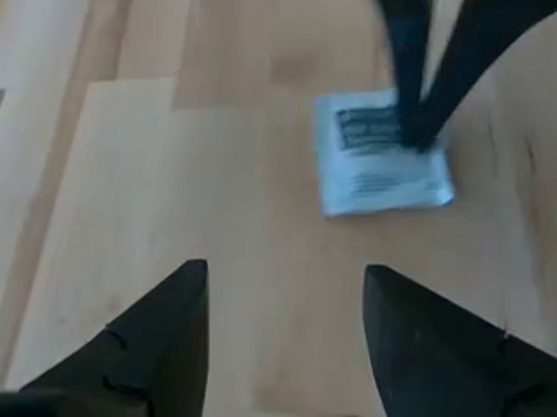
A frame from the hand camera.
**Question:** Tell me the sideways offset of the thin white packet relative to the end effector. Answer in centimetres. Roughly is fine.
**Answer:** Right 4 centimetres.

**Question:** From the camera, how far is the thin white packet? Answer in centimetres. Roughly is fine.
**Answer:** Approx. 20 centimetres.

